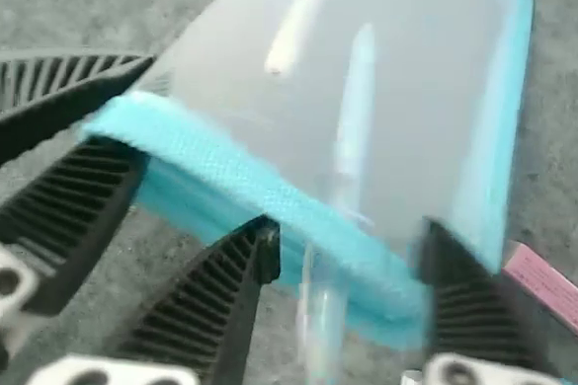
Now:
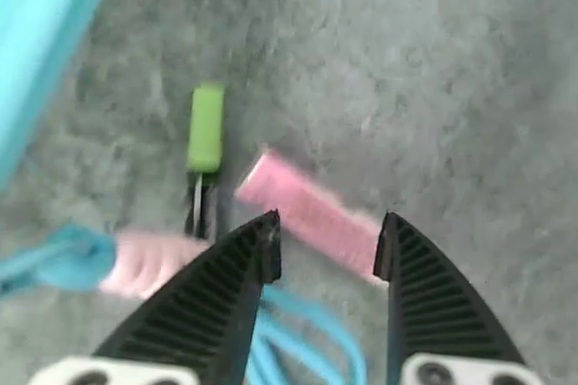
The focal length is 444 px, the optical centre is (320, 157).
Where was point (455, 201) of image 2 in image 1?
out of view
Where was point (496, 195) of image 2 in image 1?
out of view
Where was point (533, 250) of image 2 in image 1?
out of view
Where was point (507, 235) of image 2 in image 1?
out of view
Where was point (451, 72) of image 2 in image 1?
out of view
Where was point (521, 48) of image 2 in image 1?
out of view
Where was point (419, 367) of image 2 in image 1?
on the gripper
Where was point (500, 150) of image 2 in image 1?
out of view
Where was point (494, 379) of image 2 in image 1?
on the gripper
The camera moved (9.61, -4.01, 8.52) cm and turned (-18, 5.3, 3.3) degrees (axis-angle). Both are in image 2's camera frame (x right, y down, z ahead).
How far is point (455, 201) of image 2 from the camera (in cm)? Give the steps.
Same point in image 1: out of view, so can't triangulate
Estimated depth ≈ 17.0 cm
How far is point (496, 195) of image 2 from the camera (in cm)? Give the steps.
Same point in image 1: out of view, so can't triangulate
Estimated depth ≈ 17.2 cm
